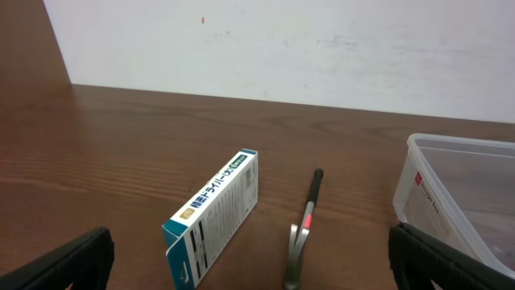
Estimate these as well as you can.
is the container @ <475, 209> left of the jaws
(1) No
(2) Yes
(1)
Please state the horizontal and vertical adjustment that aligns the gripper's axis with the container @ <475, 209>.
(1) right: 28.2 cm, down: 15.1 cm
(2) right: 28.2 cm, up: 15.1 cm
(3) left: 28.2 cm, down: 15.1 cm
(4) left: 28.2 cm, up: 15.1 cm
(1)
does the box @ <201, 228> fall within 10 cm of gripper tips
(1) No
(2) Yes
(1)
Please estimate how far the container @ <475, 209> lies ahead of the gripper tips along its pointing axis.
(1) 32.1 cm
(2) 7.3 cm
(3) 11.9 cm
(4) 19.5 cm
(4)
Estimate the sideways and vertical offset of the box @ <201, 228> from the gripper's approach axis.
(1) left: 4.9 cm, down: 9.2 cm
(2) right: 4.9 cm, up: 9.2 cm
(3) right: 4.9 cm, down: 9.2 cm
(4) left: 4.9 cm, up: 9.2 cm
(1)
